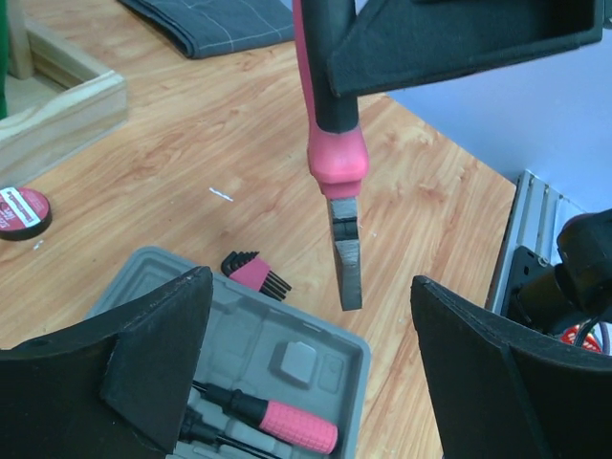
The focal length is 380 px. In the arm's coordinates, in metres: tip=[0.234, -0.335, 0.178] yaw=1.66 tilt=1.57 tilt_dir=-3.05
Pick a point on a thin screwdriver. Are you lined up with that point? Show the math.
Thin screwdriver: at (194, 429)
Going straight down, the gripper lands at: (239, 388)
Error right in the image ~ -0.025 m
Error up in the image ~ -0.029 m
Image right, in the arm's axes = (cos(yaw), sin(yaw)) = (cos(1.66), sin(1.66)) = (-0.089, 0.996)
Image up, in the arm's axes = (-sin(yaw), cos(yaw)) = (-0.996, -0.089)
Move = error right * image right + error up * image up = -0.025 * (-0.089, 0.996) + (-0.029) * (-0.996, -0.089) = (0.031, -0.022) m
Target = tip + move = (0.234, -0.335) + (0.031, -0.022) = (0.265, -0.357) m
Length of the move = sqrt(0.031**2 + (-0.022)**2) = 0.038 m
Lined up (within 0.02 m)? 0.038 >= 0.02, so no
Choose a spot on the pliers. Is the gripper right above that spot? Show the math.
Pliers: at (338, 162)
Going straight down, the gripper lands at: (239, 388)
Error right in the image ~ -0.003 m
Error up in the image ~ 0.026 m
Image right, in the arm's axes = (cos(yaw), sin(yaw)) = (cos(1.66), sin(1.66)) = (-0.089, 0.996)
Image up, in the arm's axes = (-sin(yaw), cos(yaw)) = (-0.996, -0.089)
Move = error right * image right + error up * image up = -0.003 * (-0.089, 0.996) + 0.026 * (-0.996, -0.089) = (-0.026, -0.005) m
Target = tip + move = (0.234, -0.335) + (-0.026, -0.005) = (0.208, -0.340) m
Length of the move = sqrt((-0.026)**2 + (-0.005)**2) = 0.026 m
Lined up (within 0.02 m)? 0.026 >= 0.02, so no
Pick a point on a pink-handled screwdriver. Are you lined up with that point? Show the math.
Pink-handled screwdriver: at (290, 425)
Going straight down, the gripper lands at: (239, 388)
Error right in the image ~ 0.036 m
Error up in the image ~ -0.020 m
Image right, in the arm's axes = (cos(yaw), sin(yaw)) = (cos(1.66), sin(1.66)) = (-0.089, 0.996)
Image up, in the arm's axes = (-sin(yaw), cos(yaw)) = (-0.996, -0.089)
Move = error right * image right + error up * image up = 0.036 * (-0.089, 0.996) + (-0.020) * (-0.996, -0.089) = (0.017, 0.038) m
Target = tip + move = (0.234, -0.335) + (0.017, 0.038) = (0.251, -0.297) m
Length of the move = sqrt(0.017**2 + 0.038**2) = 0.042 m
Lined up (within 0.02 m)? 0.042 >= 0.02, so no
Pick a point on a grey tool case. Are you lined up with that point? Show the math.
Grey tool case: at (269, 349)
Going straight down, the gripper lands at: (239, 388)
Error right in the image ~ 0.020 m
Error up in the image ~ 0.035 m
Image right, in the arm's axes = (cos(yaw), sin(yaw)) = (cos(1.66), sin(1.66)) = (-0.089, 0.996)
Image up, in the arm's axes = (-sin(yaw), cos(yaw)) = (-0.996, -0.089)
Move = error right * image right + error up * image up = 0.020 * (-0.089, 0.996) + 0.035 * (-0.996, -0.089) = (-0.037, 0.017) m
Target = tip + move = (0.234, -0.335) + (-0.037, 0.017) = (0.197, -0.318) m
Length of the move = sqrt((-0.037)**2 + 0.017**2) = 0.041 m
Lined up (within 0.02 m)? 0.041 >= 0.02, so no
